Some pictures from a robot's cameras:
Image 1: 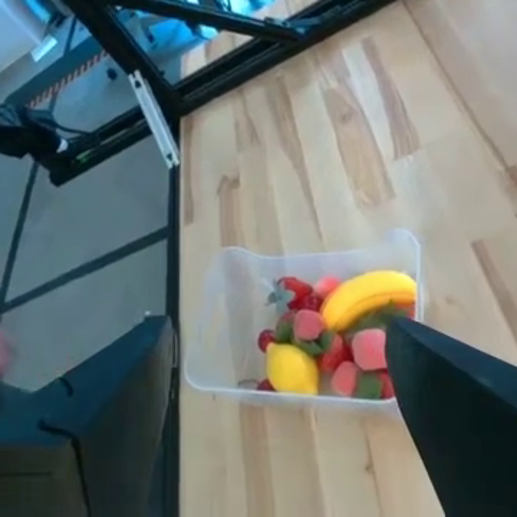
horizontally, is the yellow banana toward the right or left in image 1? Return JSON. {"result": "right"}
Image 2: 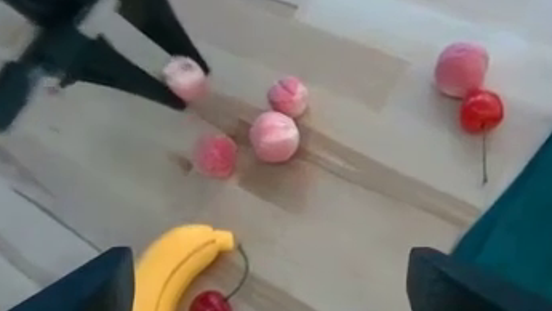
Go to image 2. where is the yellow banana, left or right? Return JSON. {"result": "left"}
